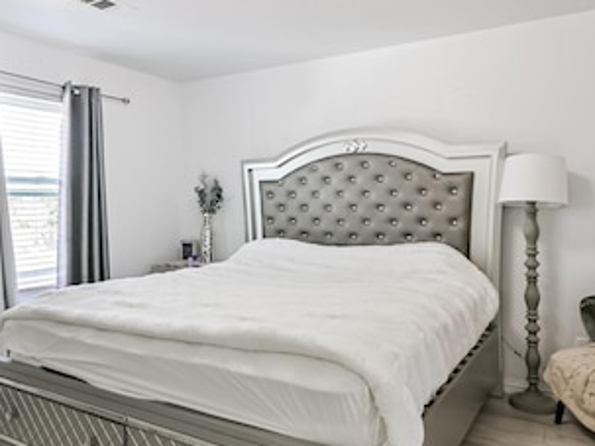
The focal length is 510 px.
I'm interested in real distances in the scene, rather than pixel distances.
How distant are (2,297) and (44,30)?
5.94 ft

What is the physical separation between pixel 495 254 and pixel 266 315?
6.30 feet

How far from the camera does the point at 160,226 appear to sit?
4.65 meters

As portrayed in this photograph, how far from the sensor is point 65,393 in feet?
6.94

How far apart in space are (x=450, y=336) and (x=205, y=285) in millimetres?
1332

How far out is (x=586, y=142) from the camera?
3.17 meters

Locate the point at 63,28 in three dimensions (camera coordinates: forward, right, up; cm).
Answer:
(328, -158, 132)

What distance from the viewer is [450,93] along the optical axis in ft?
11.7

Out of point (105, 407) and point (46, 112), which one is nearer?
point (105, 407)

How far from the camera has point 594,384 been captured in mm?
2551

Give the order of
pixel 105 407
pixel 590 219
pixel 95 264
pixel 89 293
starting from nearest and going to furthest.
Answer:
pixel 105 407
pixel 89 293
pixel 590 219
pixel 95 264

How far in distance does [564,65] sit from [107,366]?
312 centimetres

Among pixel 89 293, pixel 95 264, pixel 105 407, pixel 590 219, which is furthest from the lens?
pixel 95 264

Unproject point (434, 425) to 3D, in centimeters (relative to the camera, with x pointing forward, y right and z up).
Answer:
(199, 51, -76)

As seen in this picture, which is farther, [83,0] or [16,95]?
[16,95]

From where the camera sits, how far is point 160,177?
4.65 m

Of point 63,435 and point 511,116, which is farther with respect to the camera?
point 511,116

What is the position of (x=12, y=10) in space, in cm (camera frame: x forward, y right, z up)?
(295, -175, 130)

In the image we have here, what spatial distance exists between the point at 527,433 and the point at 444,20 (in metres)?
2.49

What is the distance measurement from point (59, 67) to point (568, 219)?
3724mm

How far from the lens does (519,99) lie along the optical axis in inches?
131

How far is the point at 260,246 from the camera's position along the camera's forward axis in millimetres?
3755

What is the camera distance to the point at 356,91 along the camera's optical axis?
3913 mm
